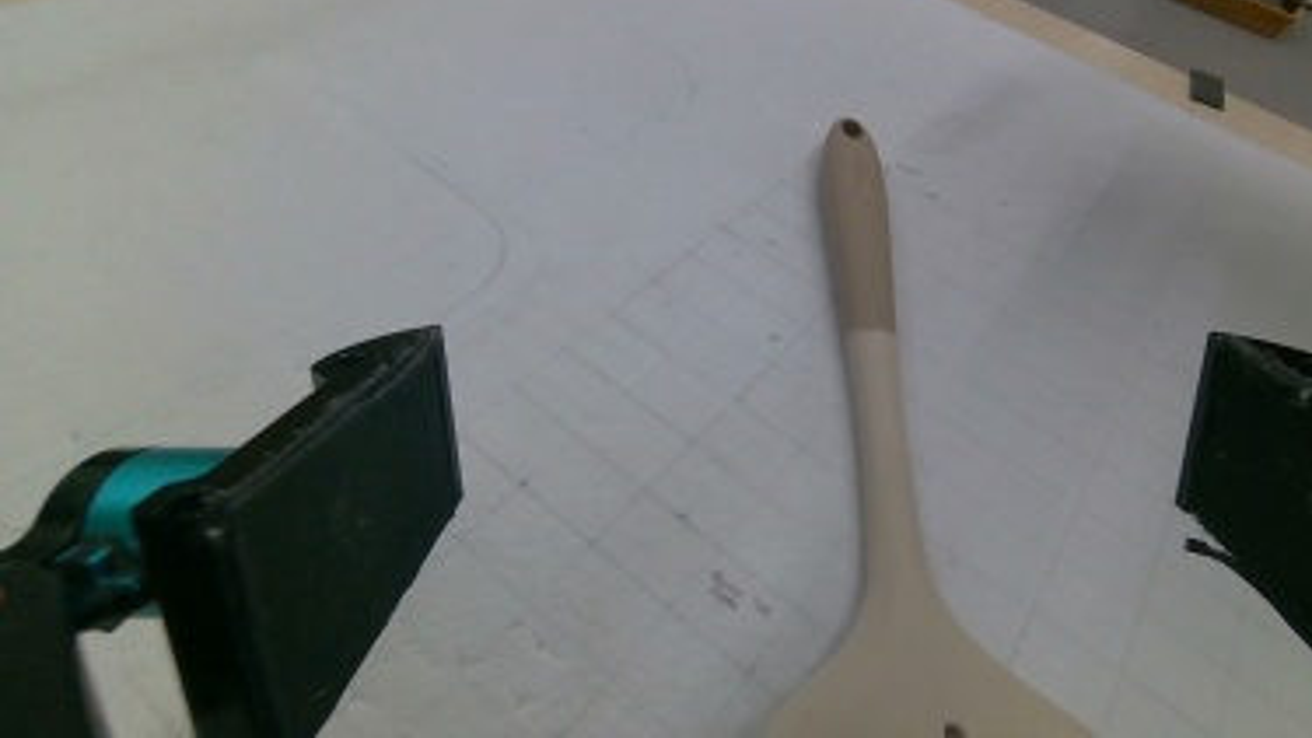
The estimated width of the beige handle near (851, 187) is 0.8 inches.
The beige handle near (851, 187) appears at a camera distance of 11.0 inches.
Along the camera's viewing axis, the spatula is 6.9 inches out.
